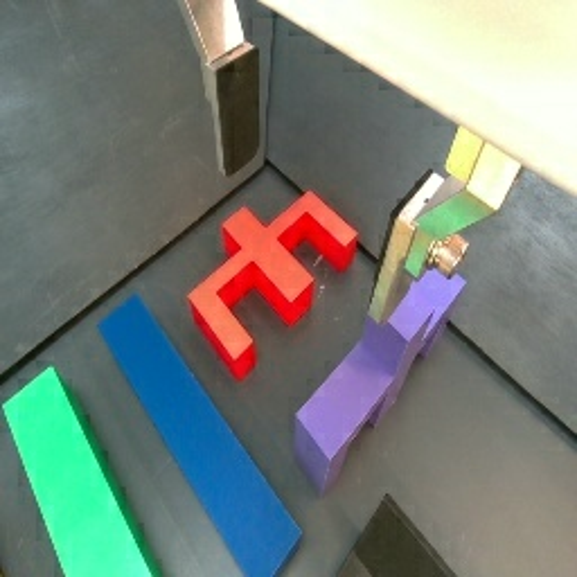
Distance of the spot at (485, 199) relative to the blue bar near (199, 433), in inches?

~8.3 inches

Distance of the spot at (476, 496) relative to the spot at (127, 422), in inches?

~10.9 inches

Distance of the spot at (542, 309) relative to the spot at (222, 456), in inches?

~10.7 inches

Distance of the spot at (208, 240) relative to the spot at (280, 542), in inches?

~9.6 inches

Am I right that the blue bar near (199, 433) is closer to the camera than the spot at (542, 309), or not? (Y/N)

Y

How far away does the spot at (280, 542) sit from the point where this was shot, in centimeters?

~21.7 centimeters

